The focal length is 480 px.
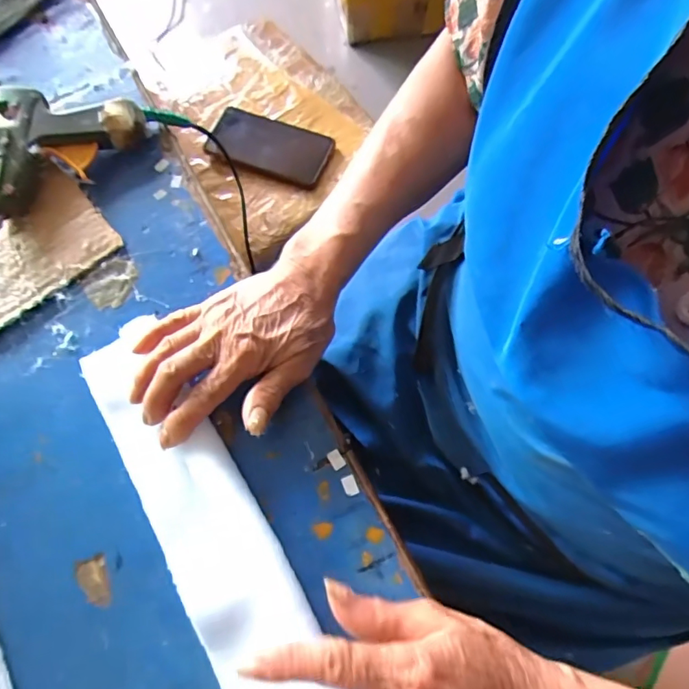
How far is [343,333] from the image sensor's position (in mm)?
408

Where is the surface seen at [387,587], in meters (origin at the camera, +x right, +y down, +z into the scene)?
(0.026, 0.146, 0.290)

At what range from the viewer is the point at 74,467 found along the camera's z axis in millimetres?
322

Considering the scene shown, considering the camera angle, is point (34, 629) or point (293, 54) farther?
point (293, 54)

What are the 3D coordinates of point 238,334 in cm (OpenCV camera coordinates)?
(-6.6, -0.6, 30.1)

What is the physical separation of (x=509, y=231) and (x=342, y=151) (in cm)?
48.4

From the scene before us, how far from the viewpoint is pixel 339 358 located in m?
0.392

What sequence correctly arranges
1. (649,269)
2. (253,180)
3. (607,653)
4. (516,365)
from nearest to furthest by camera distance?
(649,269) → (516,365) → (607,653) → (253,180)

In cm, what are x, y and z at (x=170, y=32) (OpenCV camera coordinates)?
(-47.0, -84.1, 131.0)

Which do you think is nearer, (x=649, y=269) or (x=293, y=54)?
(x=649, y=269)

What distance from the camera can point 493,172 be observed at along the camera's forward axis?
9.08 inches

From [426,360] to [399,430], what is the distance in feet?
0.198

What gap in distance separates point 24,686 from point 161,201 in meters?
0.336

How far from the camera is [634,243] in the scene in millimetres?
180

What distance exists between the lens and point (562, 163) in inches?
7.68

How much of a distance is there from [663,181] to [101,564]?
0.352 m

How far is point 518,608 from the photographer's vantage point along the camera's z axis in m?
0.372

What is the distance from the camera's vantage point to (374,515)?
11.97 inches

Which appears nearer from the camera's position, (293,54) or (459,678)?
(459,678)

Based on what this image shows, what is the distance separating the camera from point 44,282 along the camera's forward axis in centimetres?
35.9

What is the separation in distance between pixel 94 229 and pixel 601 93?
34.7 centimetres

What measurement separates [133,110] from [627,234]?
1.247 ft

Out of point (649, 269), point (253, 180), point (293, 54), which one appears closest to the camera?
point (649, 269)
